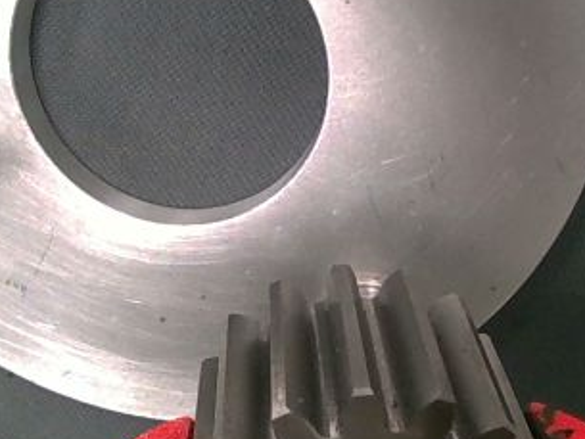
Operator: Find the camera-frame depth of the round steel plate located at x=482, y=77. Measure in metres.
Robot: 0.113 m, roughly.
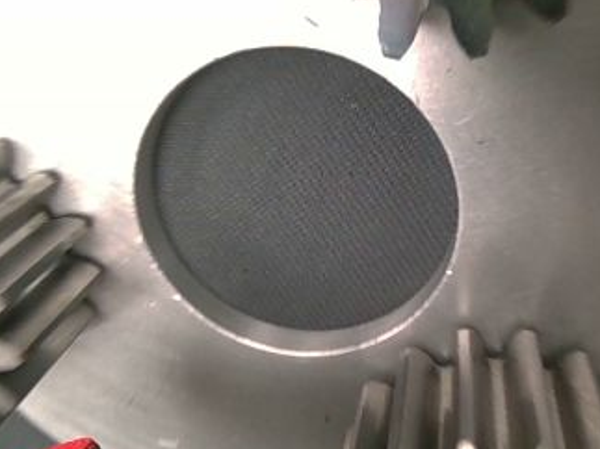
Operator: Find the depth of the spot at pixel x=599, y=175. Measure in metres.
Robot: 0.101 m, roughly.
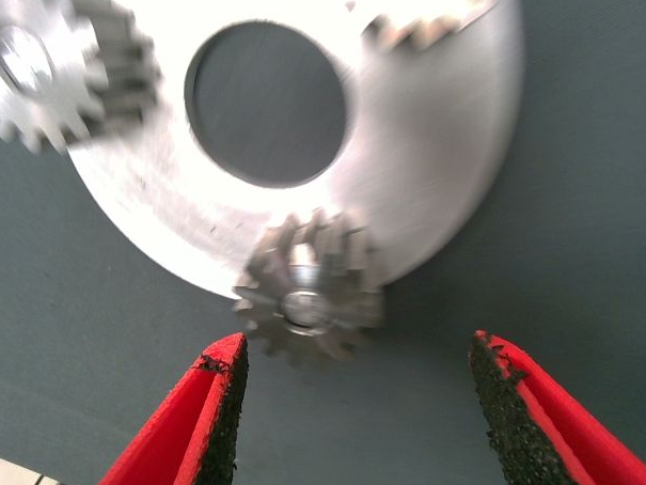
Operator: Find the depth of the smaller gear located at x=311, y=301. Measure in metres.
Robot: 0.113 m, roughly.
